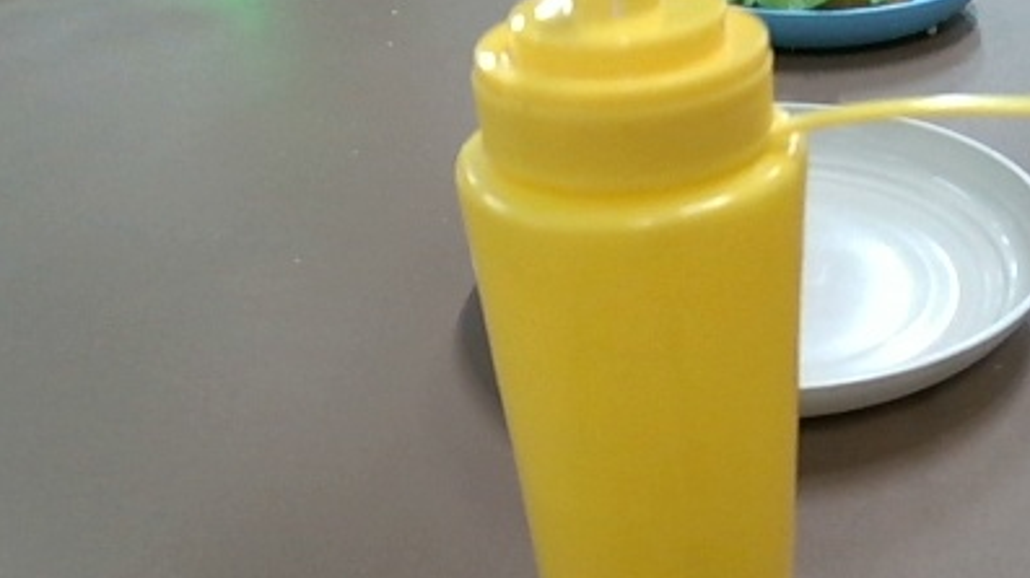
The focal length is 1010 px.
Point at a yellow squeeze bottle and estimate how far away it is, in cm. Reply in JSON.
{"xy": [634, 167], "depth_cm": 11.6}
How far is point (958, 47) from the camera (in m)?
0.520
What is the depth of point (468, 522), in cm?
27.4
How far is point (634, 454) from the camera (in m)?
0.141
